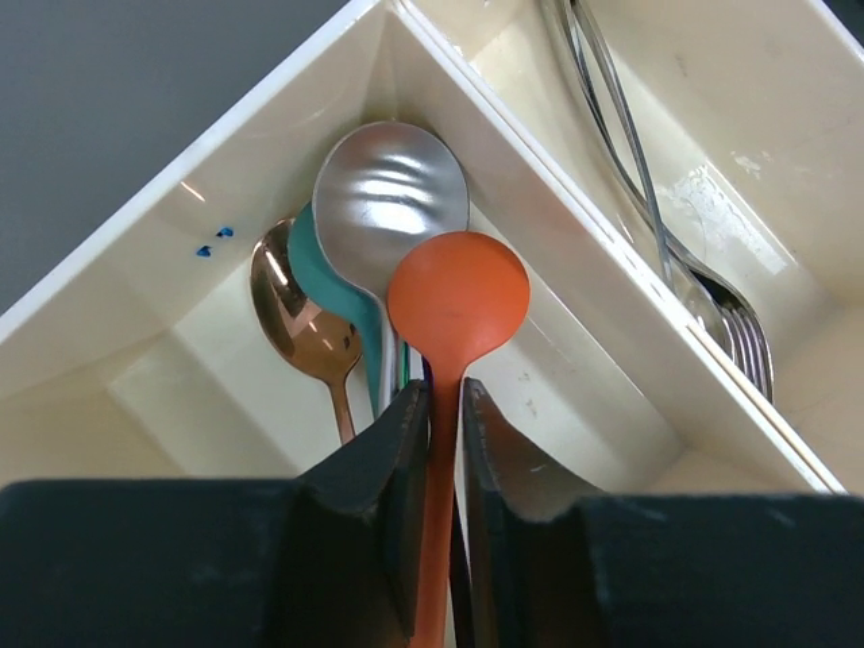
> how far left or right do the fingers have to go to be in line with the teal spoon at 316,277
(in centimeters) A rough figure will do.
left: 4
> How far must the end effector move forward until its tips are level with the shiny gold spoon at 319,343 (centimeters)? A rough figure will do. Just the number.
3
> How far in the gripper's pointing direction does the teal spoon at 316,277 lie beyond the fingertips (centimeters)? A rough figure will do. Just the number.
3
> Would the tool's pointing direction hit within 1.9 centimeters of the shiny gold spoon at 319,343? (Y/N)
N.
